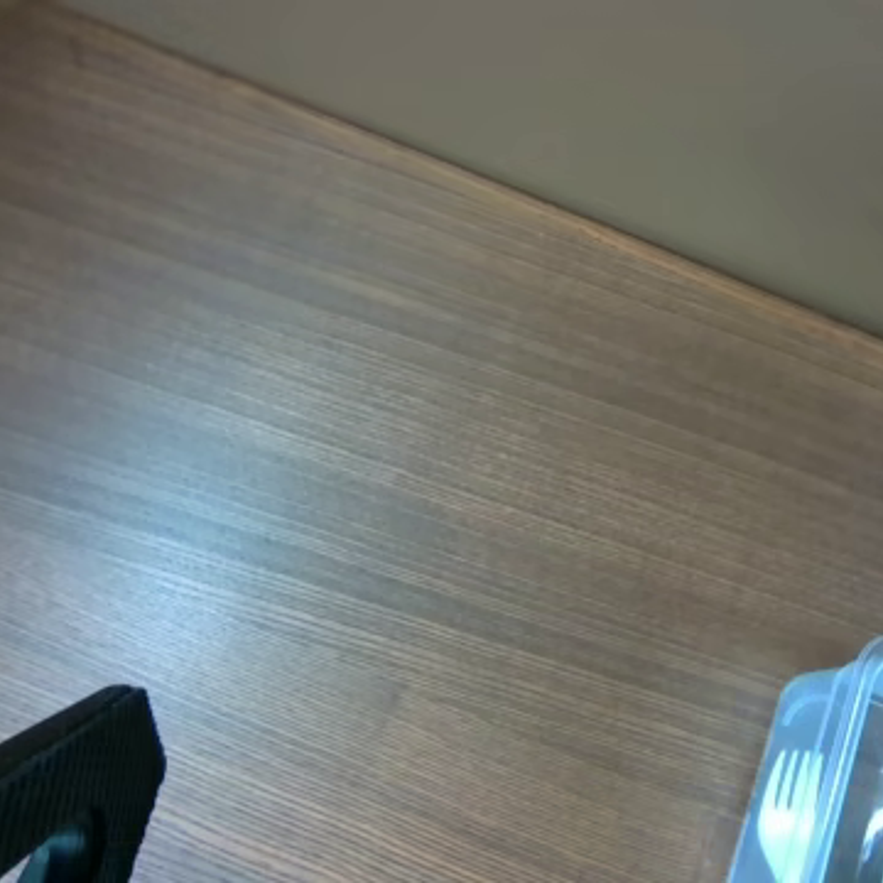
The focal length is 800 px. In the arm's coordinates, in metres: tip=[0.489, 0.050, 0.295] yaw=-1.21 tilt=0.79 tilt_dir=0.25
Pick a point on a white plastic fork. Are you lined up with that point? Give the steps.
White plastic fork: at (788, 813)
Spot straight below the gripper: (468, 715)
Gap right in the picture ≈ 0.157 m
Gap up in the picture ≈ -0.044 m
Picture right, in the arm's axes = (cos(yaw), sin(yaw)) = (cos(-1.21), sin(-1.21)) = (0.353, -0.936)
Picture up, in the arm's axes = (-sin(yaw), cos(yaw)) = (0.936, 0.353)
Move = gap right × picture right + gap up × picture up = 0.157 × (0.353, -0.936) + (-0.044) × (0.936, 0.353) = (0.014, -0.162) m
Goal = tip + move = (0.489, 0.050) + (0.014, -0.162) = (0.503, -0.112) m
Length of the move = √(0.014² + (-0.162)²) = 0.163 m
Lined up (within 0.02 m)? 0.163 ≥ 0.02, so no
